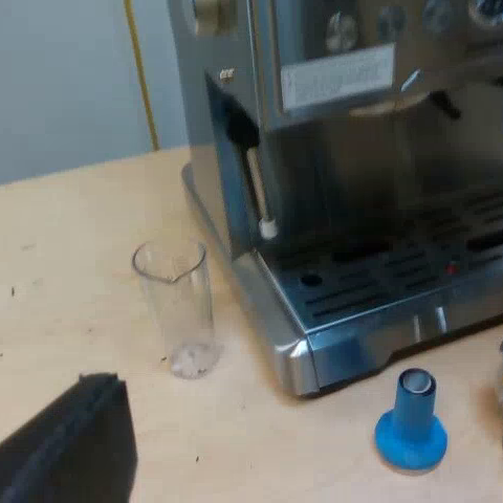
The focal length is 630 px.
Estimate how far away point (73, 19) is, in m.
1.056
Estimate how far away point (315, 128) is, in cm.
50.2
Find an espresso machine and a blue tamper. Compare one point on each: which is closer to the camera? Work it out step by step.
Espresso machine: pixel (380, 158), depth ≈ 54.7 cm
Blue tamper: pixel (412, 418), depth ≈ 42.1 cm
Comparison: 42.1 < 54.7
Closer: blue tamper
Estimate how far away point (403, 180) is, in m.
0.572
